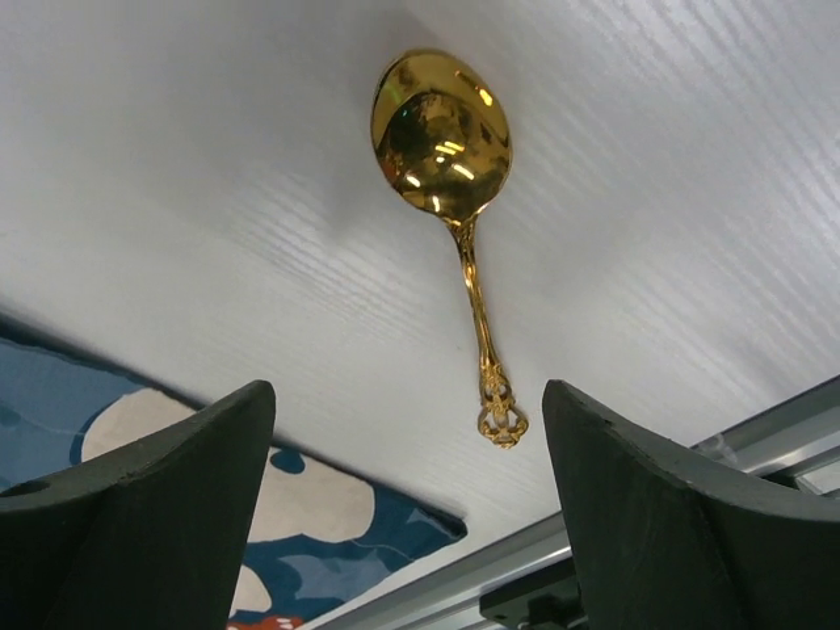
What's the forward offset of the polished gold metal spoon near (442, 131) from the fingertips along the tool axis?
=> 3.0 cm
